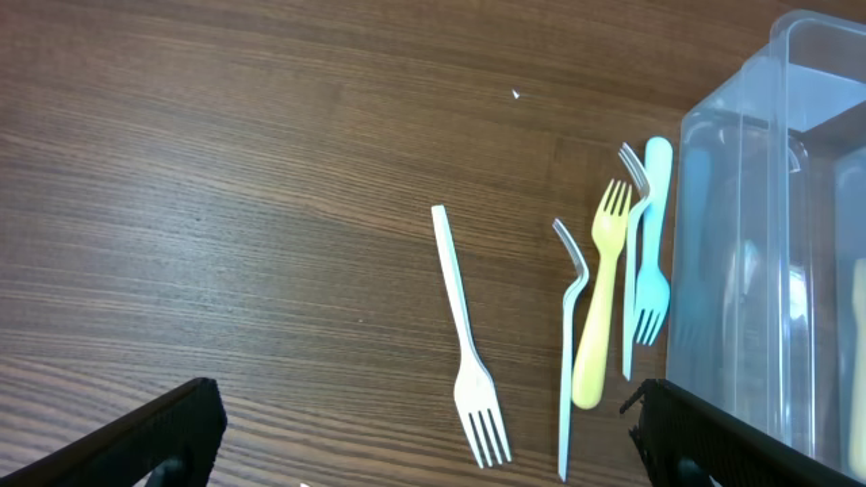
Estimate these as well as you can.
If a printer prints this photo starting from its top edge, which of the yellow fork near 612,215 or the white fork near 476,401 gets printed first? the yellow fork
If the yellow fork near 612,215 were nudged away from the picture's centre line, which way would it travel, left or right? right
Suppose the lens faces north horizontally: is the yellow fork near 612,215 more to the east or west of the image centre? east
